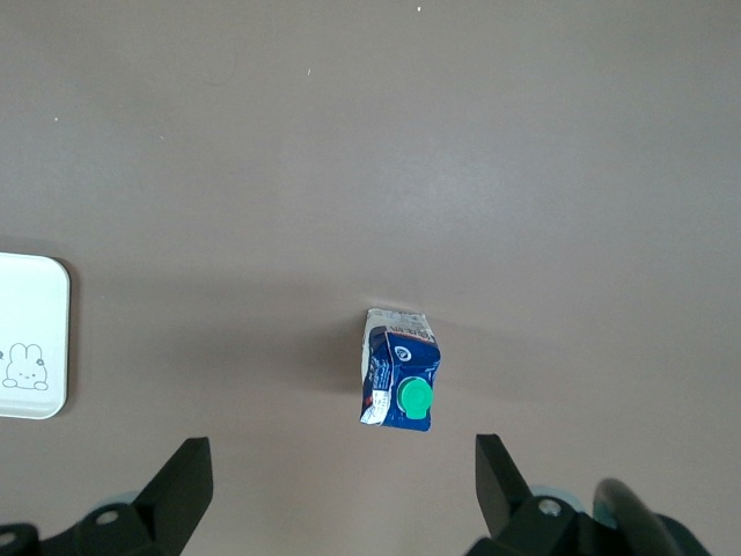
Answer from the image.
width of the green cap at pixel (415,393) in scene ... 32 mm
the blue carton at pixel (400,346) / the green cap at pixel (415,393) distance ... 47 mm
